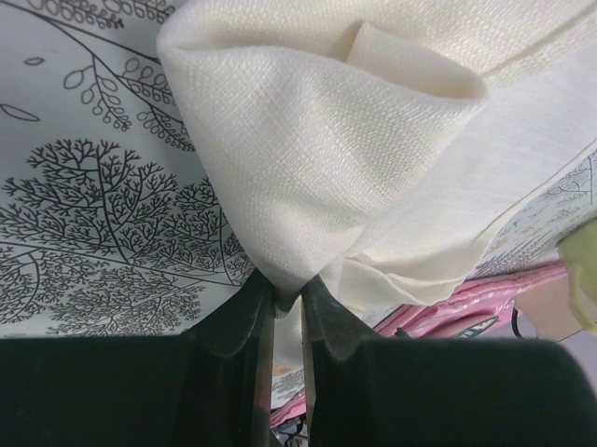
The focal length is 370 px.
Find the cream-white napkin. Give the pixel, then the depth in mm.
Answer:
(354,140), 96 mm

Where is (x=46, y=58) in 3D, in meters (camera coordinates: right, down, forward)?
(-0.045, -0.031, 0.066)

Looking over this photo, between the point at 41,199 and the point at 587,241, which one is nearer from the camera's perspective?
the point at 41,199

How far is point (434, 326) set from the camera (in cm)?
41.3

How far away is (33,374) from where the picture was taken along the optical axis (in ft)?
0.102

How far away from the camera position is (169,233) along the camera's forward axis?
0.388 ft

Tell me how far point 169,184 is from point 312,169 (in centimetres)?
4.1

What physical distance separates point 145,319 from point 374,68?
0.429 ft

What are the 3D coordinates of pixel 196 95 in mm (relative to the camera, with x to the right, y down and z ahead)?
(-20, -28, 76)

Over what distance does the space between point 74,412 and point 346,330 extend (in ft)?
0.195

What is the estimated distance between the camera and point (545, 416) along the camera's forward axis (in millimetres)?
29

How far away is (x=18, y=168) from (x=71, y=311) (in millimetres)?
67

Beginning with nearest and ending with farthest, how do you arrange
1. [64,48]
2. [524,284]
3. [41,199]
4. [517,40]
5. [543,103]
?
1. [64,48]
2. [41,199]
3. [517,40]
4. [543,103]
5. [524,284]

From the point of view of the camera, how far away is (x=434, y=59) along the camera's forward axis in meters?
0.101

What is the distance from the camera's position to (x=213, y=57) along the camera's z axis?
72 millimetres

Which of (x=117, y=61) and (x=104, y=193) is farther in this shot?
(x=104, y=193)

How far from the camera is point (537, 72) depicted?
0.434 ft

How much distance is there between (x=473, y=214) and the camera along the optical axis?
0.707 feet
